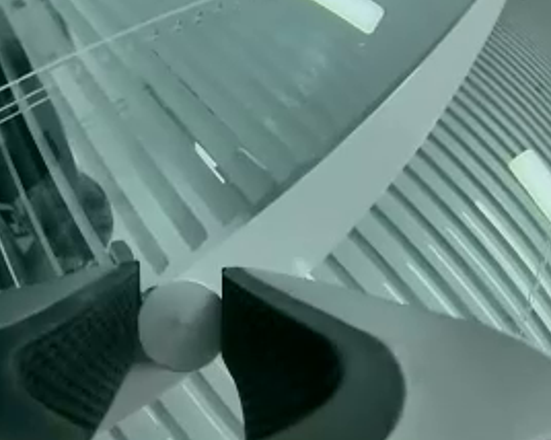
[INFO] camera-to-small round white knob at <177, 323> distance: 4.5 inches
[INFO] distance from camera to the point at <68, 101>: 6.0 inches
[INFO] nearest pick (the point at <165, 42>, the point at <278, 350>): the point at <278, 350>
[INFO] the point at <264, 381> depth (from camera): 3.9 inches
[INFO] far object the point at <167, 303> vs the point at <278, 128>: the point at <278, 128>
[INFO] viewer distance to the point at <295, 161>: 7.4 inches
